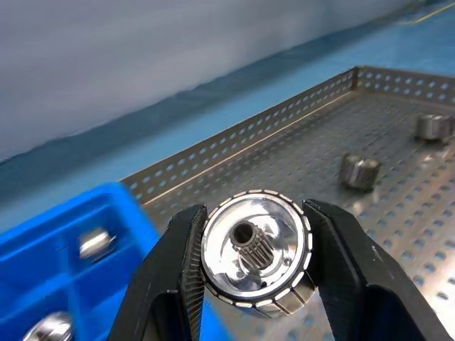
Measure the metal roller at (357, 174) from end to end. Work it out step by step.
Real size ≈ 3.3 cm
Edge pixels: (354, 188), (362, 157)
Apparent size = √((362 - 354)² + (188 - 157)²) = 32 px
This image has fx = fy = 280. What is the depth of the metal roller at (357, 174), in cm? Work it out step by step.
Depth = focal length · real size / apparent size = 280 · 3.3 / 32 = 28.9 cm
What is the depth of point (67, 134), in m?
0.529
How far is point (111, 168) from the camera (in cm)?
40.6
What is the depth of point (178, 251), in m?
0.074
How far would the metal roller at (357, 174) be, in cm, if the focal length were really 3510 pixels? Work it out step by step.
Depth = focal length · real size / apparent size = 3510 · 3.3 / 32 = 362.0 cm
